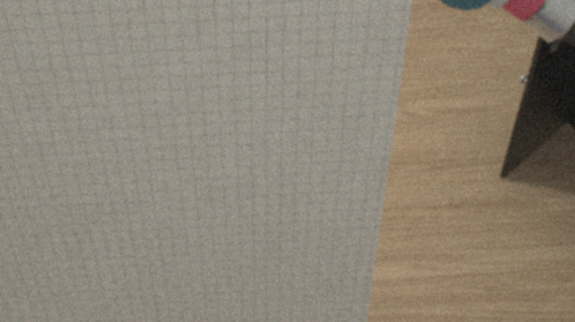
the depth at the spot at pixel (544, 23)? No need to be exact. Roughly 120 cm
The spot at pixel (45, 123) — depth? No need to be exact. Roughly 107 cm
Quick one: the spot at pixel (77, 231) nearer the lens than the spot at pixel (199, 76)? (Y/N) N
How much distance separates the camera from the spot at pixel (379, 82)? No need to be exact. Roughly 108 cm
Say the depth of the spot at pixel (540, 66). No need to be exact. Roughly 235 cm
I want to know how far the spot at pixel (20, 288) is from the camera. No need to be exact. Roughly 132 cm
